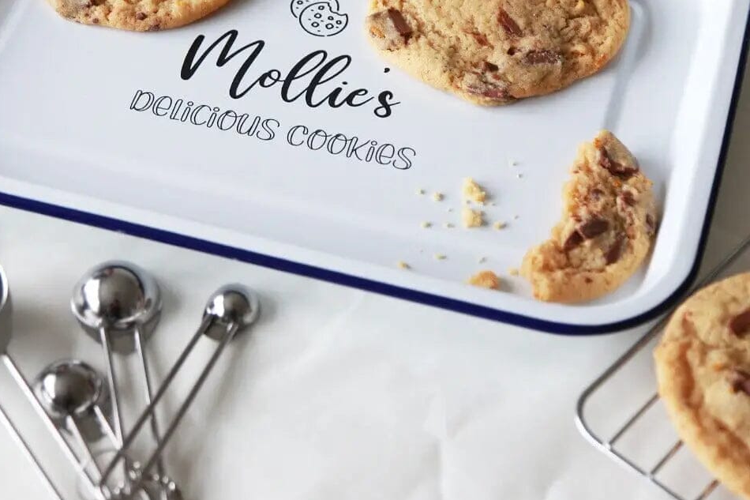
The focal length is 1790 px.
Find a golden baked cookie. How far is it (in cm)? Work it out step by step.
Pixel: (497, 12)
Opposite edges: (370, 10), (628, 12)
Apparent size = √((628 − 370)² + (12 − 10)²) = 258 px
Real size ≈ 9.0 cm
Distance = focal length × real size ÷ apparent size = 1790 × 9.0 ÷ 258 = 62.4 cm
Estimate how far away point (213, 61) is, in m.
0.621
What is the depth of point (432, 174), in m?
0.589
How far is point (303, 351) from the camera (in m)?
0.554
